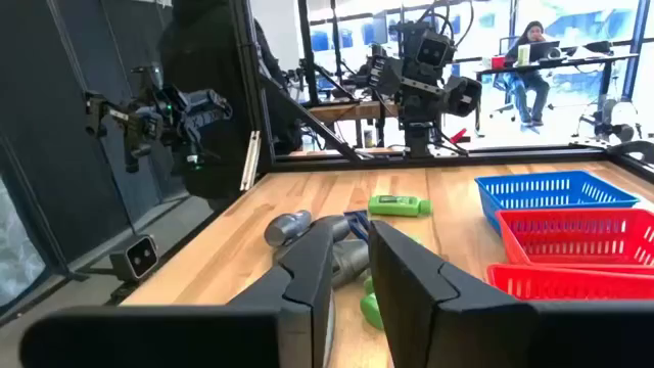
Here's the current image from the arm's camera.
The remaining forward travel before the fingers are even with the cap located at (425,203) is 38.5 cm.
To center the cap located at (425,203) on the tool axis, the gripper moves 14.4 cm right and 15.7 cm down.
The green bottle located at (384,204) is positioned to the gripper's right.
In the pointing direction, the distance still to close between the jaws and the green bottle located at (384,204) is 38.9 cm.
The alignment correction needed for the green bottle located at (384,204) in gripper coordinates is 8.1 cm right and 16.1 cm down.
